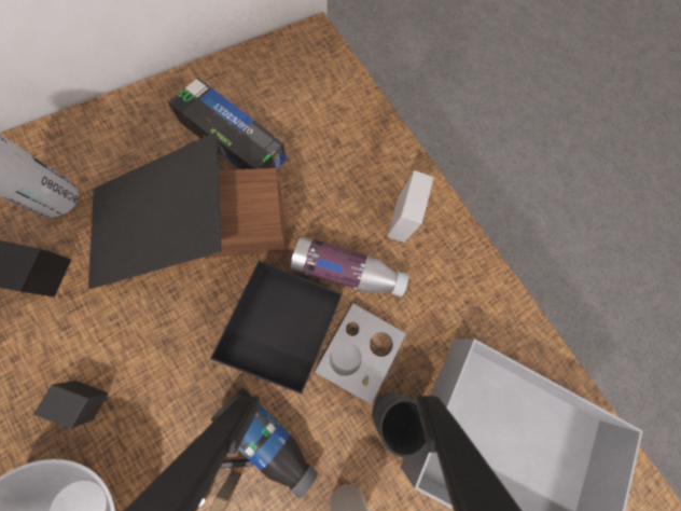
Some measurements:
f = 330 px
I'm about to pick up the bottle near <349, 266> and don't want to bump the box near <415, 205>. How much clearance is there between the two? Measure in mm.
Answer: 43
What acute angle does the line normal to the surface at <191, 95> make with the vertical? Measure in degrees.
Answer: 0
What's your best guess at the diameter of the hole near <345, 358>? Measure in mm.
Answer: 39
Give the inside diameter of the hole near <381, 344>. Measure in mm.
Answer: 30
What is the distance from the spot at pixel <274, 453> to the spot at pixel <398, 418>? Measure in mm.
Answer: 149
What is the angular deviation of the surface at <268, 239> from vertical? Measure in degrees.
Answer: 0
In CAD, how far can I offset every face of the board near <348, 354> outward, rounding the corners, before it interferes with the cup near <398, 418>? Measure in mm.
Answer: 5
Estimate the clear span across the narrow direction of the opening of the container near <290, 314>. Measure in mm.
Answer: 103
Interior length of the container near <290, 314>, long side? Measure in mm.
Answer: 116
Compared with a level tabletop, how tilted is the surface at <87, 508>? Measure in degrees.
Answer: 0
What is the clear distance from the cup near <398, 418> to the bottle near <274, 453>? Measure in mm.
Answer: 78
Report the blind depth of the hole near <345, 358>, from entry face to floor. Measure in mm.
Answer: 8
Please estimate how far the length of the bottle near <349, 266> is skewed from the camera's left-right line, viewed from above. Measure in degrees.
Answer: 17
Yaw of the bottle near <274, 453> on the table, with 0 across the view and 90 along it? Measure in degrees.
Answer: 44
